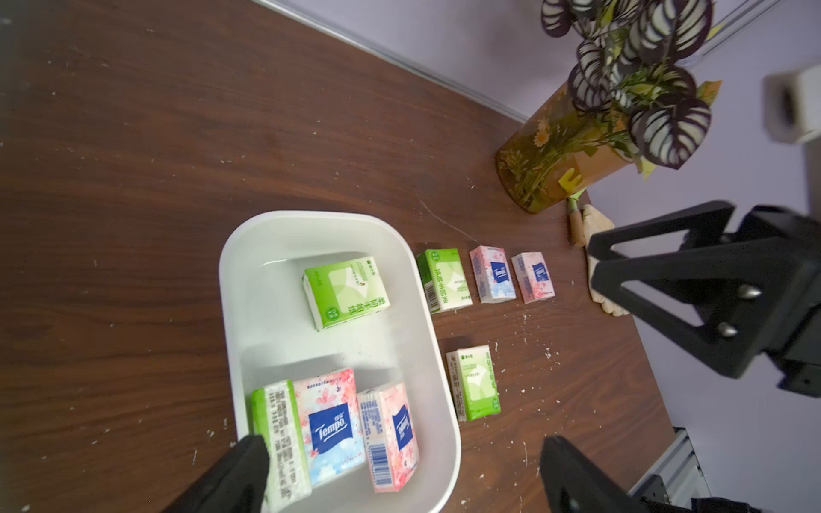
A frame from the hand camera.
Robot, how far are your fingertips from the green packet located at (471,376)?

about 10.0 inches

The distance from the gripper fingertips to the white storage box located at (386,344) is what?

about 8.6 inches

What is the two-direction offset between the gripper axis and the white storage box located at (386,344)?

left: 1.0 inches, down: 4.5 inches

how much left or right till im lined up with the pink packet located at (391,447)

left: 0.6 inches

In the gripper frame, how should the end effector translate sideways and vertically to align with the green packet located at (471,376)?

right: 2.8 inches, down: 6.2 inches

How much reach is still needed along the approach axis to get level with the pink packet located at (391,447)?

about 3.6 inches

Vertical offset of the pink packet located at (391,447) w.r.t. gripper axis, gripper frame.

down: 5.3 inches

